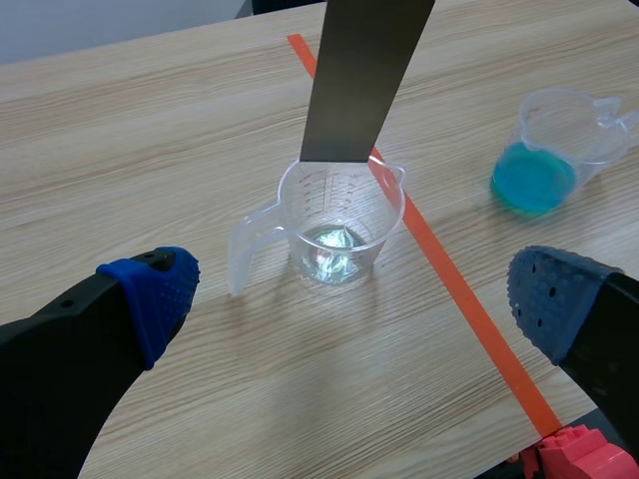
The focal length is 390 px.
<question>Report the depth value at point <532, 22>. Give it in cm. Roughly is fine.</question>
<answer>57 centimeters</answer>
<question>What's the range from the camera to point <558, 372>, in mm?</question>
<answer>316 millimeters</answer>
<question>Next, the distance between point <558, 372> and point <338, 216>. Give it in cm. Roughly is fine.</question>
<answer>23 centimeters</answer>
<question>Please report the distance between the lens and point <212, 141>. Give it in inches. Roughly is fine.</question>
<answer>17 inches</answer>
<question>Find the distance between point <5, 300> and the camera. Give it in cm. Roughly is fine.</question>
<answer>33 centimeters</answer>
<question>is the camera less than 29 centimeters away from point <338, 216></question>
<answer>Nope</answer>
